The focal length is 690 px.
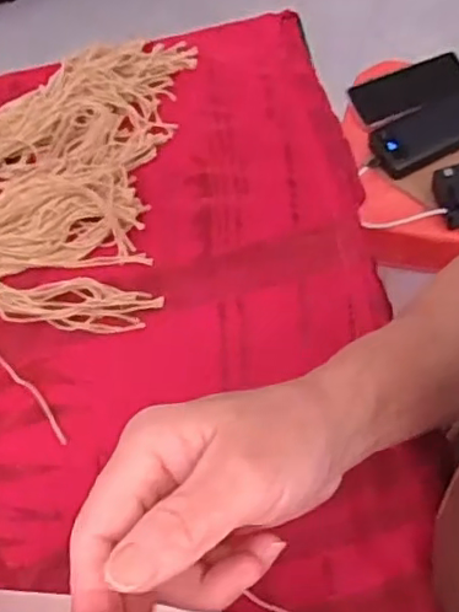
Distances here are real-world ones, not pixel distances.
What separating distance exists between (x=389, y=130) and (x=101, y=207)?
0.53 meters

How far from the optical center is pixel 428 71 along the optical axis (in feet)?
3.13

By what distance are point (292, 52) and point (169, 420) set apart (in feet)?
1.22

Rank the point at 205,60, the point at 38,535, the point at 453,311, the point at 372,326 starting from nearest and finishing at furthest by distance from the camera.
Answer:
the point at 453,311 → the point at 38,535 → the point at 372,326 → the point at 205,60

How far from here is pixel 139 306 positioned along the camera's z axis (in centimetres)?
46.5

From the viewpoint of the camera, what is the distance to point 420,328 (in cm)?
33.4

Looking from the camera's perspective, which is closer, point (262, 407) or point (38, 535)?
point (262, 407)

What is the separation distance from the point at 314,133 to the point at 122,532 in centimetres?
34.2

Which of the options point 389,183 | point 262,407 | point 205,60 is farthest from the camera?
point 389,183

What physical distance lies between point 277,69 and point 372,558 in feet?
1.19

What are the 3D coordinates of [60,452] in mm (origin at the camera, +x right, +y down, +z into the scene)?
(-100, 89, 423)

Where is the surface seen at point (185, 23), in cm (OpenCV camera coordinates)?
(-11.1, -77.2, 202.2)

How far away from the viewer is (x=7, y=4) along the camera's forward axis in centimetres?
197.1

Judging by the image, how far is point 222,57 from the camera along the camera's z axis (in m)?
0.56

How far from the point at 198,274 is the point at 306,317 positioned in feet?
0.26

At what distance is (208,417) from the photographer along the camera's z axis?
10.11 inches

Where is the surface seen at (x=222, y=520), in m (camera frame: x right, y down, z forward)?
(-0.002, 0.076, 0.239)

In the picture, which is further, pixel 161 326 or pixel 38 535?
pixel 161 326

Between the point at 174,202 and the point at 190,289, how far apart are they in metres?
0.07

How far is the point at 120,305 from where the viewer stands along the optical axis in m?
0.47

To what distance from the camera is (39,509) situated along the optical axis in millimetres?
405

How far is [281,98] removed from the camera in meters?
0.52

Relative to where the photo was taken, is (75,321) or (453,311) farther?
(75,321)
